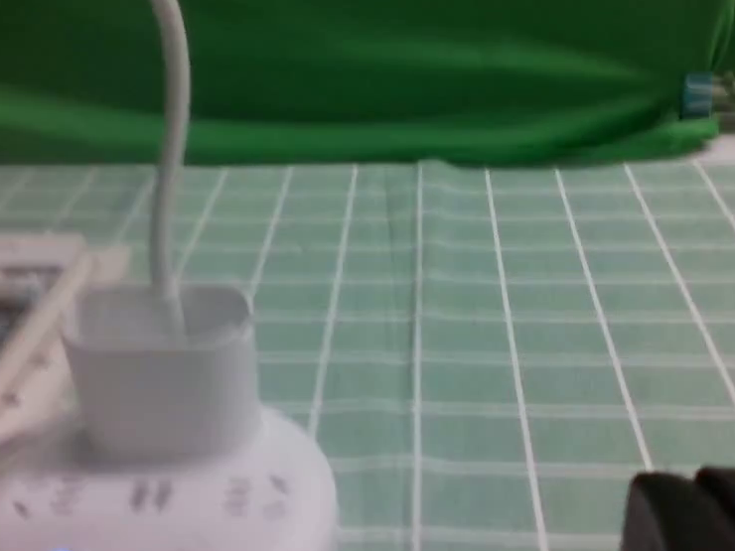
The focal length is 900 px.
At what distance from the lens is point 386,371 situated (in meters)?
0.439

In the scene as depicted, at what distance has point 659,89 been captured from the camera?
642mm

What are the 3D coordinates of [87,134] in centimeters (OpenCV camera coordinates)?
(-20.4, -10.3, 66.1)

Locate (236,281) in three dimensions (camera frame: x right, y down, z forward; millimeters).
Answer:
(-75, 3, 518)

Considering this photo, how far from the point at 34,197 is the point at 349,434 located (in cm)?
33.8

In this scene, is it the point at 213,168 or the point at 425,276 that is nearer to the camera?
the point at 425,276

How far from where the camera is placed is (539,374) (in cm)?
43.2

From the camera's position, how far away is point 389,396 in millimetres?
421

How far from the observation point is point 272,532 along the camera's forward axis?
311mm

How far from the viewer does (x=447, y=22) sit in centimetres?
62.6

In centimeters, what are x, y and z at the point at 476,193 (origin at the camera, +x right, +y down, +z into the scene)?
(7.3, -5.5, 60.5)

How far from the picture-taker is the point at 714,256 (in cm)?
52.3

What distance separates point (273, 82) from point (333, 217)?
0.128 metres

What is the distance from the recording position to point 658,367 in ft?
1.423

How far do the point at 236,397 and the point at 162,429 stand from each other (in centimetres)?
3.0

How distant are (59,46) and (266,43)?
5.83 inches

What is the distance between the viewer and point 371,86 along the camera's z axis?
649 mm

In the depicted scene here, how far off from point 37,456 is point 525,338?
24.0 centimetres

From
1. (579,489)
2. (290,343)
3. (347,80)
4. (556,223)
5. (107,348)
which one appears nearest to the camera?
(107,348)

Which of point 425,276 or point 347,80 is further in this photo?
point 347,80

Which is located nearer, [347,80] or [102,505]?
[102,505]

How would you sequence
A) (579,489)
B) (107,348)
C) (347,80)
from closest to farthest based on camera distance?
1. (107,348)
2. (579,489)
3. (347,80)

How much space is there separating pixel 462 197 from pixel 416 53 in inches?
4.43
